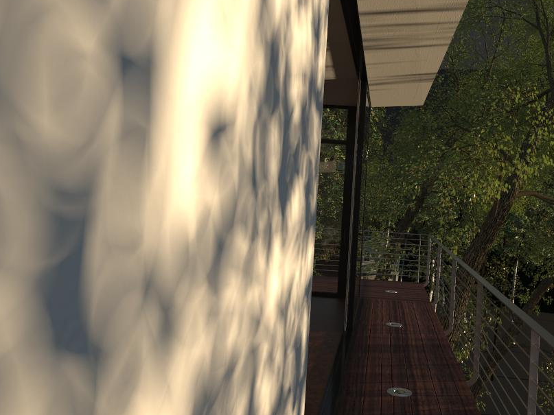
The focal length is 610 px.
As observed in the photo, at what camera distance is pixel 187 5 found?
0.27 meters

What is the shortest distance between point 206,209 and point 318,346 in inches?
205

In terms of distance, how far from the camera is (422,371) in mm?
4670

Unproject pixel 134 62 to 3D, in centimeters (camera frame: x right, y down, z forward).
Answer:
(-5, -5, 22)

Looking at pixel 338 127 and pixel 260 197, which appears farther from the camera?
pixel 338 127

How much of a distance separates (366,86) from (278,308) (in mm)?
5601

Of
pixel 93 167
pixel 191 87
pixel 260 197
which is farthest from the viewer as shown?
pixel 260 197

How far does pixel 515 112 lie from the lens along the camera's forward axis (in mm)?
15153

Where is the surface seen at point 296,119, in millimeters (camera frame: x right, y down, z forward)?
(19, -87, 596)

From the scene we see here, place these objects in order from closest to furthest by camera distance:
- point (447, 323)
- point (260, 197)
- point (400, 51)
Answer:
1. point (260, 197)
2. point (400, 51)
3. point (447, 323)

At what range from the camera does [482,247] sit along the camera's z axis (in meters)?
10.3

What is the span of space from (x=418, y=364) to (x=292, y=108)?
4.63 meters

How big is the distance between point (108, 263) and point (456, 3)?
3977 millimetres

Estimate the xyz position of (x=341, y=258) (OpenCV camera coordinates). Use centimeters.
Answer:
(83, 66, 782)

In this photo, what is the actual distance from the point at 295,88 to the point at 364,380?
13.6 feet

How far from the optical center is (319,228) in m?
7.87

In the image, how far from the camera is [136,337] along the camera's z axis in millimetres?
239

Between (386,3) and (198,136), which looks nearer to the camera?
(198,136)

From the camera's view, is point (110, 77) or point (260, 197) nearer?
point (110, 77)

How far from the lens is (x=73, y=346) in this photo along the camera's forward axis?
0.63ft

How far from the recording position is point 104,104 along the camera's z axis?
0.20 meters

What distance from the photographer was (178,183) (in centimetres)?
27

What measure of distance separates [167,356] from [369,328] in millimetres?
6022
